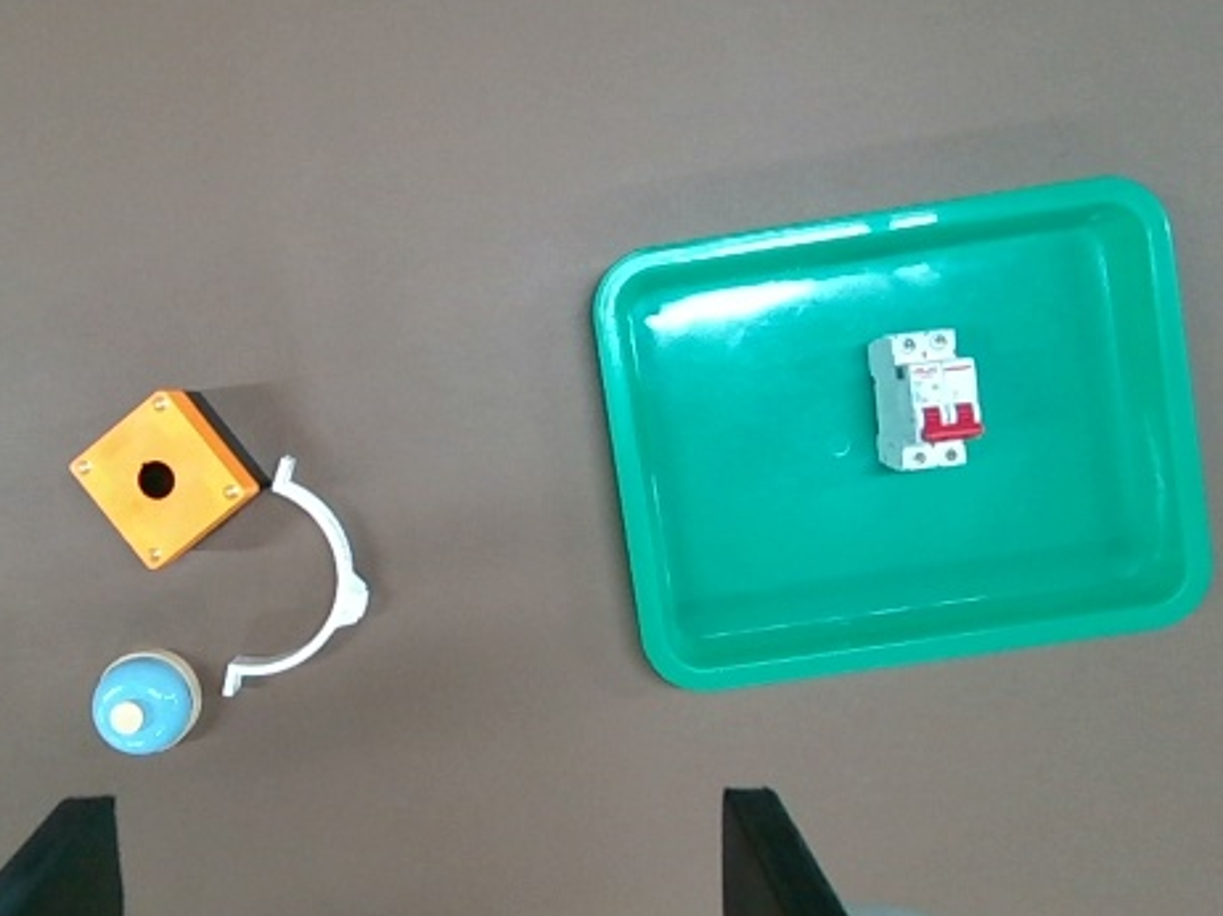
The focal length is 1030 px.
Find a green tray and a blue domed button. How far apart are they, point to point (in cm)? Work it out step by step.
Green tray: pixel (790, 559), depth ≈ 62.8 cm
Blue domed button: pixel (149, 692), depth ≈ 61.7 cm
Offset across the image ≈ 39.8 cm
Depth offset = 62.8 - 61.7 = 1.1 cm
Total distance = √(offset across the image² + depth offset²) = √(39.8² + 1.1²) = 39.8 cm
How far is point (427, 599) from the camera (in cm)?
64.2
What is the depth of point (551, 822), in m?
0.644
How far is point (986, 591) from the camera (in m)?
0.623
